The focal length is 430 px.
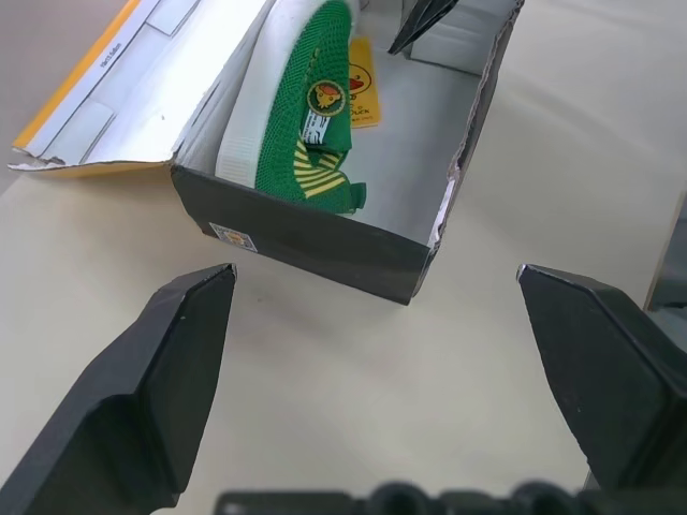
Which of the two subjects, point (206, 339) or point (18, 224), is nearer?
point (206, 339)

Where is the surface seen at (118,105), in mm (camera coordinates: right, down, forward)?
(-141, -95, 261)

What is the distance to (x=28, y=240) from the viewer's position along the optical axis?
0.780 feet

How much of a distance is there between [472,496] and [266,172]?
0.627ft

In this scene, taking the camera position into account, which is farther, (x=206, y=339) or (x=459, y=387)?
(x=459, y=387)

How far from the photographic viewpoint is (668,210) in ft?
0.82

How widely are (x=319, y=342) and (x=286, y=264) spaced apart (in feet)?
0.15

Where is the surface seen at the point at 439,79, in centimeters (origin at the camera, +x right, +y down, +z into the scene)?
(6.5, -12.2, 28.9)

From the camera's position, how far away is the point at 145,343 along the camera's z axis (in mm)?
65

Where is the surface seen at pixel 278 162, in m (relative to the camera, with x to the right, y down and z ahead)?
(-0.035, -0.050, 0.224)

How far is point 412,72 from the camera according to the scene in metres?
0.29

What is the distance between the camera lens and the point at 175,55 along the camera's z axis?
0.26 m

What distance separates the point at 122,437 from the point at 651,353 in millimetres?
78

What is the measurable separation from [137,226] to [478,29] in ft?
0.77

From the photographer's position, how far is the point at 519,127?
274mm

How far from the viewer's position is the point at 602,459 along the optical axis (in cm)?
7.3

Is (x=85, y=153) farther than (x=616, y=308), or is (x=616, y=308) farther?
(x=85, y=153)

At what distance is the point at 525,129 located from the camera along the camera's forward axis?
27.4 cm

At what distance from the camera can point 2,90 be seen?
10.60 inches

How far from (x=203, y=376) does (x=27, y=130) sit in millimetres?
267

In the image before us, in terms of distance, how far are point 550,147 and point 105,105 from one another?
282mm

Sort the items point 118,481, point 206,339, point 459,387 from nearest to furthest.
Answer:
point 118,481
point 206,339
point 459,387

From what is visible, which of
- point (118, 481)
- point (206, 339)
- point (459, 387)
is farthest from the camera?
point (459, 387)
